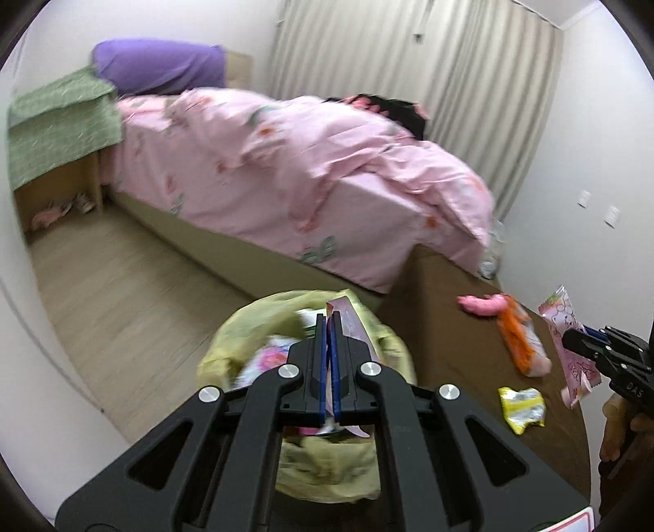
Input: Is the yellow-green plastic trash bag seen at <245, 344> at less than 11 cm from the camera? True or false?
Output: False
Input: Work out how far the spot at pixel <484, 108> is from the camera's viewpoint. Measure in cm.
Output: 154.2 cm
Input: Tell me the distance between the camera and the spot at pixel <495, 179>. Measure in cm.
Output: 179.7 cm
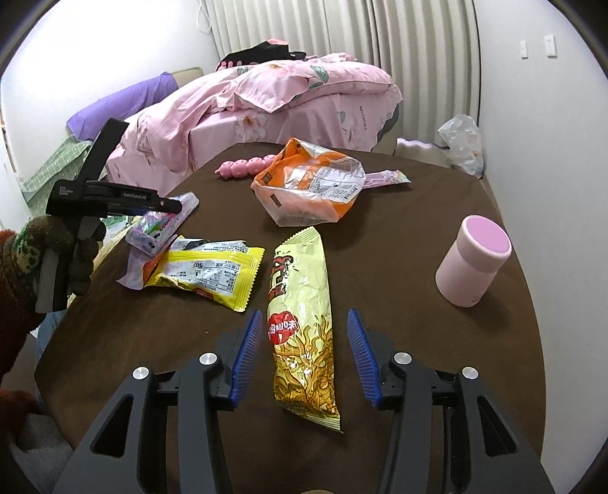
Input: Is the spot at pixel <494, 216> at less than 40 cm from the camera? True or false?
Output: True
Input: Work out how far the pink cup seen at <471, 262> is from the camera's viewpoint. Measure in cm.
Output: 14.6 cm
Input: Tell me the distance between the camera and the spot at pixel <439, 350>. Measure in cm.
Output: 14.9 cm
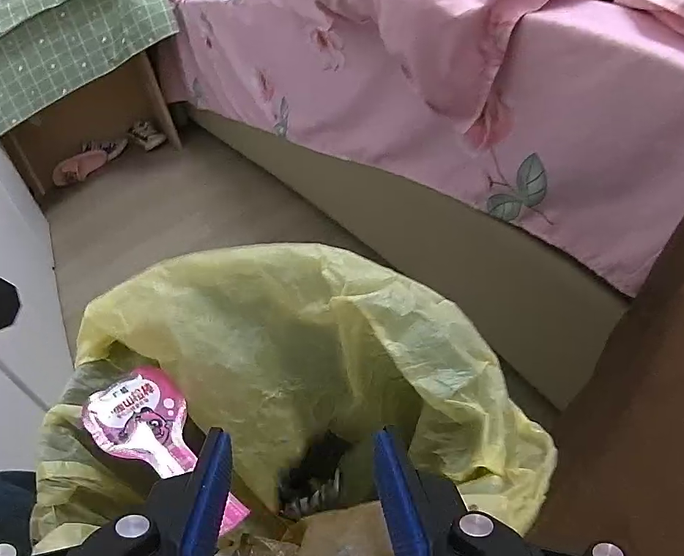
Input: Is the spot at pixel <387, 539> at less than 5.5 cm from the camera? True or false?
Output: False
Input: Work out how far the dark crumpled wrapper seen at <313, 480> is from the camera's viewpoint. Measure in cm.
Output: 22.0 cm
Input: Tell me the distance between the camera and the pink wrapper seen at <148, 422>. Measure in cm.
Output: 19.1 cm
